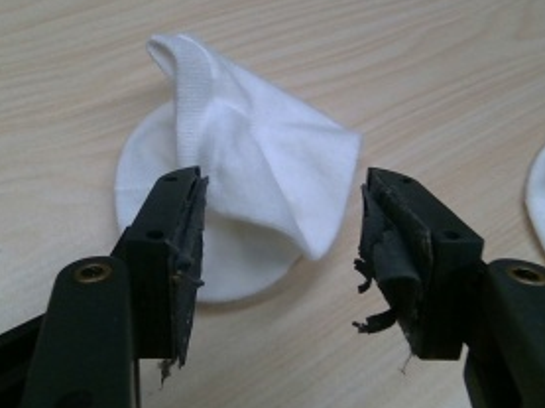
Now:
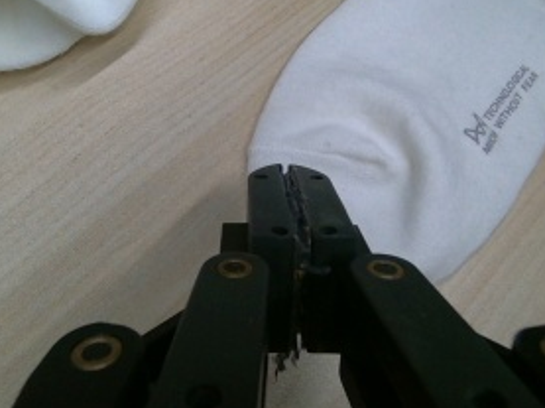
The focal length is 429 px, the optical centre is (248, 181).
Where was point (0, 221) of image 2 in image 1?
[304, 374]
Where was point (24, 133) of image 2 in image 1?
[320, 307]
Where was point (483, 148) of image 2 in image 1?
out of view
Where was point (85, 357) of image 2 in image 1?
on the gripper
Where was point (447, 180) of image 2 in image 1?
out of view
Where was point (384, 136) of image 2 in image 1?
out of view
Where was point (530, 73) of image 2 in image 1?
out of view
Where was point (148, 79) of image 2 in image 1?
hidden
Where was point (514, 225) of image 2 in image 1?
out of view
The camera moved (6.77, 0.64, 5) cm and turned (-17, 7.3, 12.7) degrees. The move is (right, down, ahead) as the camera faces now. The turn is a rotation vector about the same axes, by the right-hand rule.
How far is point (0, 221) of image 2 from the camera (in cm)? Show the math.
Match in image 1: (304, 374)
Lens distortion: small
With the camera's turn undone = (304, 374) rotated by (17, -7.3, -12.7) degrees = (271, 225)
Shift in x = 271 - 0 = 271 px
Pixels from centre = 271 - 248 = 23 px
Depth = (focal length * move right - pixels from centre * move ahead) / shift = (429 * 6.77 - 23 * 5) / 271 = (2904.33 - 115) / 271 = 2789.33 / 271 = 10.3 cm
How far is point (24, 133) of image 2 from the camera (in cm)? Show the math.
Match in image 1: (320, 307)
Lens distortion: small
With the camera's turn undone = (320, 307) rotated by (17, -7.3, -12.7) degrees = (274, 164)
Shift in x = 274 - 24 = 250 px
Pixels from centre = 274 - 248 = 26 px
Depth = (focal length * move right - pixels from centre * move ahead) / shift = (429 * 6.77 - 26 * 5) / 250 = (2904.33 - 130) / 250 = 2774.33 / 250 = 11.1 cm
